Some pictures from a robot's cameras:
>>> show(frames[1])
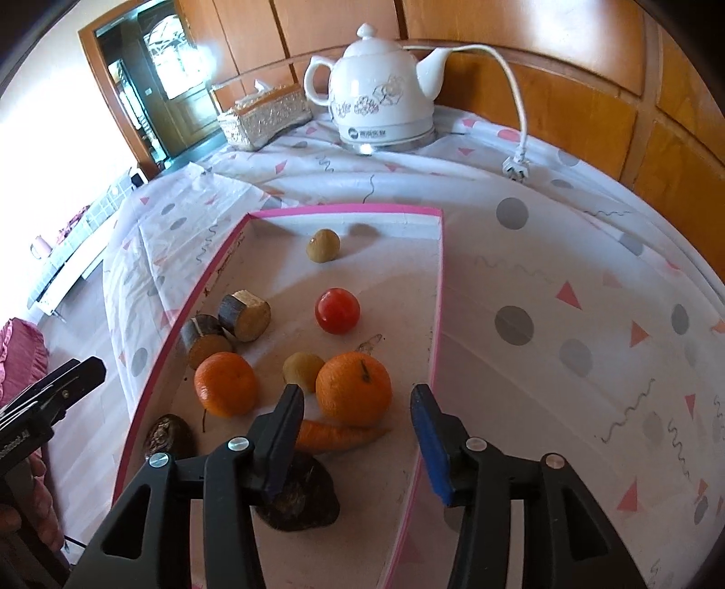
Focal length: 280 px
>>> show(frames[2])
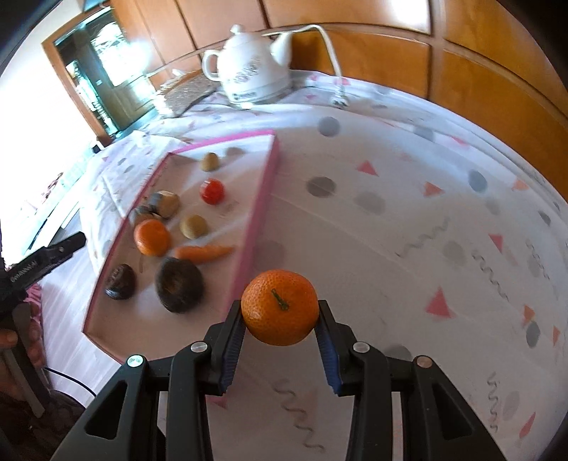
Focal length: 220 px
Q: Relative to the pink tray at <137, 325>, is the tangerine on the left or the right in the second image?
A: right
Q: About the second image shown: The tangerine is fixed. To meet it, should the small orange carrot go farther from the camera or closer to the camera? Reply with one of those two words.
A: closer
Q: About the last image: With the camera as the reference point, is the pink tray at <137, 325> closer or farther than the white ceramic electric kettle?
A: closer
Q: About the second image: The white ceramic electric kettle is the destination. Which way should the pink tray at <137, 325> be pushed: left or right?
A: right
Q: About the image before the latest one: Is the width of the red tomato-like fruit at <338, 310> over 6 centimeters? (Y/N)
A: N.
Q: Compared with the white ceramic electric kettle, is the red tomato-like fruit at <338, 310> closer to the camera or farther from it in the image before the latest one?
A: closer
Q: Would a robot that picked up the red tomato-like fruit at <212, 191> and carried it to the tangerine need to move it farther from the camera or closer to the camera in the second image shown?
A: closer
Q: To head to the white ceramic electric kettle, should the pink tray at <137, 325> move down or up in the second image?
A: up
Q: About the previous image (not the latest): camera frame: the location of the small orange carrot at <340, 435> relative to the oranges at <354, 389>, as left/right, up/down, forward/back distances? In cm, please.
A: left: 0.8, down: 2.8, forward: 0.6
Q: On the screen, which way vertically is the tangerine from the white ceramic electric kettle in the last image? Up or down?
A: down
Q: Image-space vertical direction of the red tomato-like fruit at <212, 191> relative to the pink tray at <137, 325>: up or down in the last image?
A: up
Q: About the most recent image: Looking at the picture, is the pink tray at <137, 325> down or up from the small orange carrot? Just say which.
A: down
